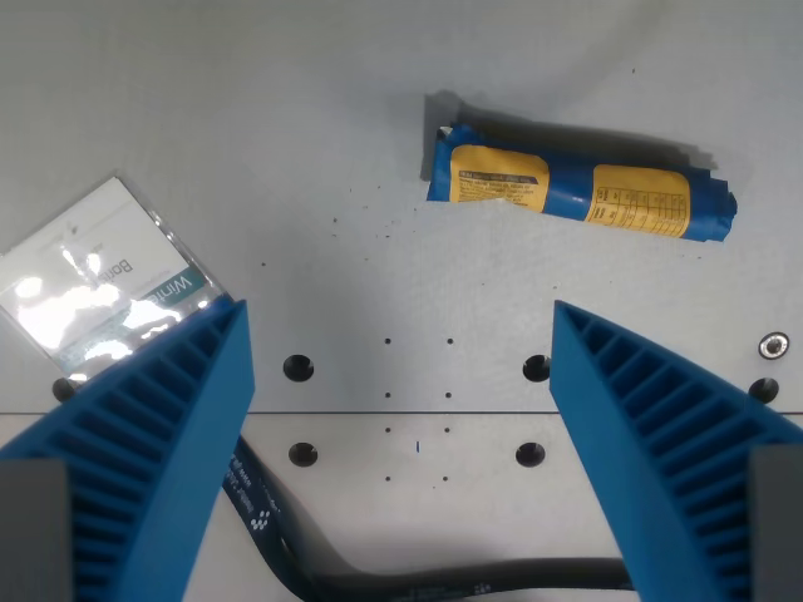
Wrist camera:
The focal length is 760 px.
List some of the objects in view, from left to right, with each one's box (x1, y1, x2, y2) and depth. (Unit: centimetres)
1. clear plastic packet: [0, 177, 225, 384]; 42.4 cm
2. black strap: [223, 438, 632, 602]; 47.3 cm
3. blue and yellow roll: [428, 124, 737, 241]; 37.9 cm
4. small metal ring: [758, 332, 790, 360]; 44.9 cm

